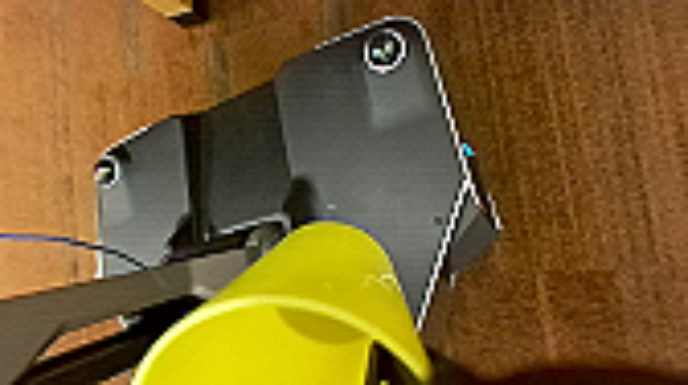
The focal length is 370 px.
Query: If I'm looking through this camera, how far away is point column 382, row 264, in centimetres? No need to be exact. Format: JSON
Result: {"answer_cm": 16}
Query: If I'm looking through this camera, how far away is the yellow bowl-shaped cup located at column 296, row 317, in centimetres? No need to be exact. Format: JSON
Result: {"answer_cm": 15}
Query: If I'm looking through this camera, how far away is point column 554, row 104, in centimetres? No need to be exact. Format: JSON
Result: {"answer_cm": 66}
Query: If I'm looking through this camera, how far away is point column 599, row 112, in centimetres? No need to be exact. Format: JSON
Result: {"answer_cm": 64}
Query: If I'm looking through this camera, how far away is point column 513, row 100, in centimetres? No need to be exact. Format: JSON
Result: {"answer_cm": 69}
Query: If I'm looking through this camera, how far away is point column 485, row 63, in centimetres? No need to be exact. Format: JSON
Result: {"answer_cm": 71}
